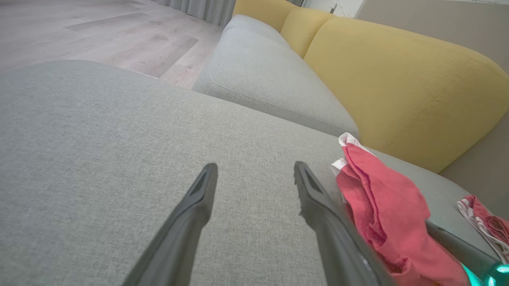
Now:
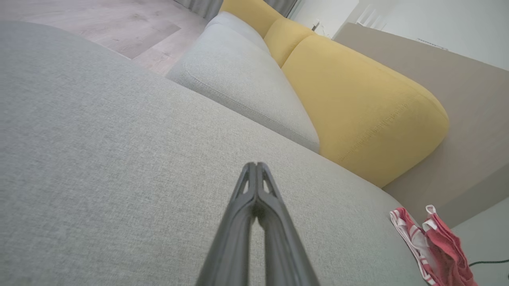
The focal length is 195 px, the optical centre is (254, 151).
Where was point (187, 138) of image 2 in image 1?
[222, 149]
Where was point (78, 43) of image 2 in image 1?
[108, 71]
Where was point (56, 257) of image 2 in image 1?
out of view
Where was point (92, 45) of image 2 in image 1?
[121, 71]
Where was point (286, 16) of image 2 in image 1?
[300, 4]
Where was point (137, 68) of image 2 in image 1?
[164, 85]
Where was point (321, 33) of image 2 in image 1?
[341, 14]
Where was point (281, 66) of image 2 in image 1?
[303, 57]
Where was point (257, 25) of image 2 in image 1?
[272, 21]
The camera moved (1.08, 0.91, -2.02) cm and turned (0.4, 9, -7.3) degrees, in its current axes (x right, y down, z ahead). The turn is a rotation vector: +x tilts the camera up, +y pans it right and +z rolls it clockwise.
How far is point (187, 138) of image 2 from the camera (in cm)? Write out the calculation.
Same point in image 1: (222, 149)
Lens distortion: small
Without the rotation = (222, 149) rotated by (-0.4, -9, 7.3) degrees = (190, 144)
Disparity in y = 144 - 138 = 6 px, too small to triangulate
Estimated depth: about 25.4 cm
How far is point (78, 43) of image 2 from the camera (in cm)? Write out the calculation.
Same point in image 1: (108, 71)
Lens distortion: too large to triangulate
Estimated depth: about 29.5 cm
